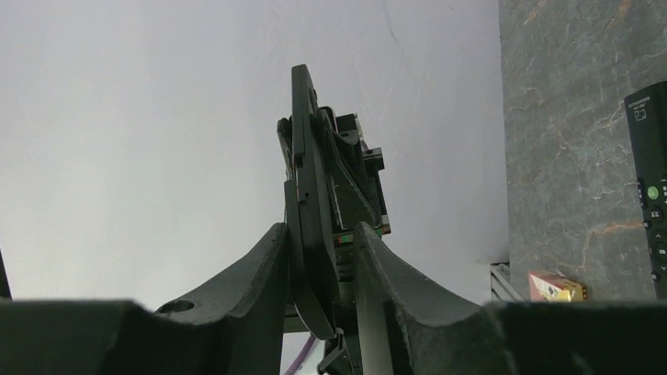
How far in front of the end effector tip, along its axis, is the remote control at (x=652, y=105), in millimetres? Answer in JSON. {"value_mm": 125}
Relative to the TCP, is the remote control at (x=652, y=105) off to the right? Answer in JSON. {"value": true}
